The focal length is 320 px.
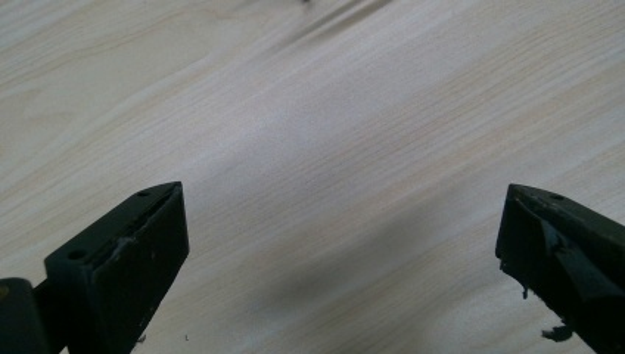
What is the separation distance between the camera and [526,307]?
0.122m

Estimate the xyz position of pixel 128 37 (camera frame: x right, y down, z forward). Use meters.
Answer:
(-0.093, -0.071, 0.160)

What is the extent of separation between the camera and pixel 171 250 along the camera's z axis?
3.33 inches

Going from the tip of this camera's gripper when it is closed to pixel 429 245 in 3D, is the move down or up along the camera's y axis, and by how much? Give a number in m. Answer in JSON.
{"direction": "down", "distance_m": 0.020}

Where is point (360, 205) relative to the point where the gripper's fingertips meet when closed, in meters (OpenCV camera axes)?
(0.010, 0.004, 0.021)

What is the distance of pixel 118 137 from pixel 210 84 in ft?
0.165

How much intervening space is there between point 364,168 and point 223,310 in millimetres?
84

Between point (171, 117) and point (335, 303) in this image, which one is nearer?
point (335, 303)

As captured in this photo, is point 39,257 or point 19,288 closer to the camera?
point 19,288

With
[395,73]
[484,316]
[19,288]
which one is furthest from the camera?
[395,73]

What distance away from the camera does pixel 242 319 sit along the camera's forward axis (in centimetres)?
13.1

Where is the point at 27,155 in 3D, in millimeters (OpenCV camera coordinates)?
(-139, -11, 154)

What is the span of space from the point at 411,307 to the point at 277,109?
0.331ft

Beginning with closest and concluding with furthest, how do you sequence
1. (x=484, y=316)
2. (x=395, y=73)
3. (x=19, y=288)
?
1. (x=19, y=288)
2. (x=484, y=316)
3. (x=395, y=73)

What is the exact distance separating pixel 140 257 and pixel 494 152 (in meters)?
0.133

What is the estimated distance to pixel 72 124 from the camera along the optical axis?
15.5 centimetres

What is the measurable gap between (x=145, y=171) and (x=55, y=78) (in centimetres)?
7.3

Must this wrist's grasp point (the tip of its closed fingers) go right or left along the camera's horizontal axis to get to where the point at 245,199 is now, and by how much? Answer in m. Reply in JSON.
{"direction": "left", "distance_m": 0.039}

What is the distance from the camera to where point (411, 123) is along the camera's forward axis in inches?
5.46

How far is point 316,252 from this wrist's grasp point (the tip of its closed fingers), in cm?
3.2

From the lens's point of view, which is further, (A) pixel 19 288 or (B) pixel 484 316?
(B) pixel 484 316

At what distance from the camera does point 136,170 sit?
14.7cm

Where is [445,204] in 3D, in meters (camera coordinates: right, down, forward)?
(0.055, 0.011, 0.131)

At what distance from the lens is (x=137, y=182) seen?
146 millimetres

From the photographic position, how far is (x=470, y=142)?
13.5 centimetres

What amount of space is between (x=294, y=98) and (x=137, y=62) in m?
0.082

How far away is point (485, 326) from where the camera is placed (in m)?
0.122
